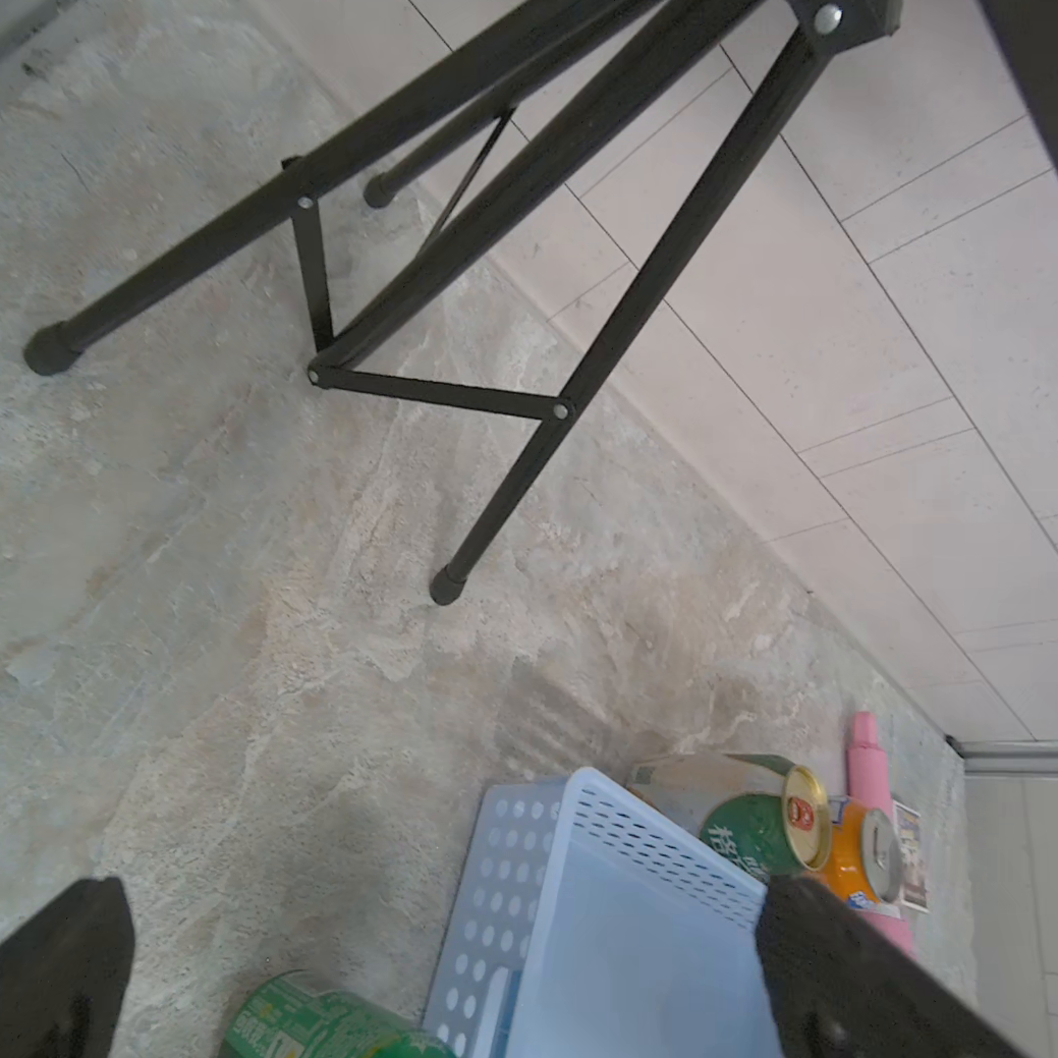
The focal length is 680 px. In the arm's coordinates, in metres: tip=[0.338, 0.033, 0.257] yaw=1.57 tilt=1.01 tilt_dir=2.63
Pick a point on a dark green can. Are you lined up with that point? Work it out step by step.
Dark green can: at (310, 1040)
Spot straight below the gripper: (78, 827)
Error right in the image ≈ 0.075 m
Error up in the image ≈ -0.067 m
Image right, in the arm's axes = (cos(yaw), sin(yaw)) = (cos(1.57), sin(1.57)) = (0.001, 1.000)
Image up, in the arm's axes = (-sin(yaw), cos(yaw)) = (-1.000, 0.001)
Move = error right × image right + error up × image up = 0.075 × (0.001, 1.000) + (-0.067) × (-1.000, 0.001) = (0.067, 0.075) m
Goal = tip + move = (0.338, 0.033) + (0.067, 0.075) = (0.405, 0.108) m
Length of the move = √(0.067² + 0.075²) = 0.101 m
Lined up (within 0.02 m)? 0.101 ≥ 0.02, so no
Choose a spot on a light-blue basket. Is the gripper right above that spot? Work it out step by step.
Light-blue basket: at (595, 985)
Spot straight below the gripper: (78, 827)
Error right in the image ≈ 0.300 m
Error up in the image ≈ -0.093 m
Image right, in the arm's axes = (cos(yaw), sin(yaw)) = (cos(1.57), sin(1.57)) = (0.001, 1.000)
Image up, in the arm's axes = (-sin(yaw), cos(yaw)) = (-1.000, 0.001)
Move = error right × image right + error up × image up = 0.300 × (0.001, 1.000) + (-0.093) × (-1.000, 0.001) = (0.093, 0.300) m
Goal = tip + move = (0.338, 0.033) + (0.093, 0.300) = (0.431, 0.333) m
Length of the move = √(0.093² + 0.300²) = 0.314 m
Lined up (within 0.02 m)? 0.314 ≥ 0.02, so no
